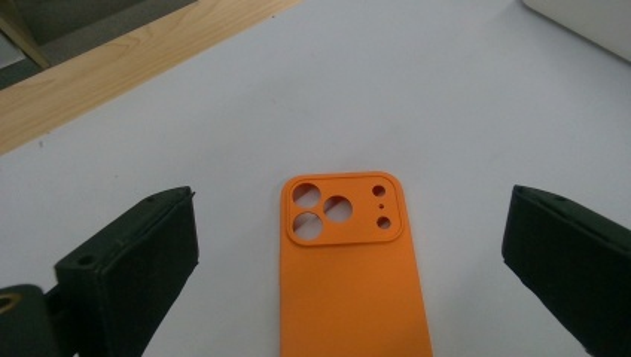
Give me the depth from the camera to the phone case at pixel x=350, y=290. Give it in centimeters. 17.1
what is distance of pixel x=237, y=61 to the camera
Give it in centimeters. 26.5
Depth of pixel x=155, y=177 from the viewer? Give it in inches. 8.6
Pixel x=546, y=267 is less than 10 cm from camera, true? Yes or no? Yes.
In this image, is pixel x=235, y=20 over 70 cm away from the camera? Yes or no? No.
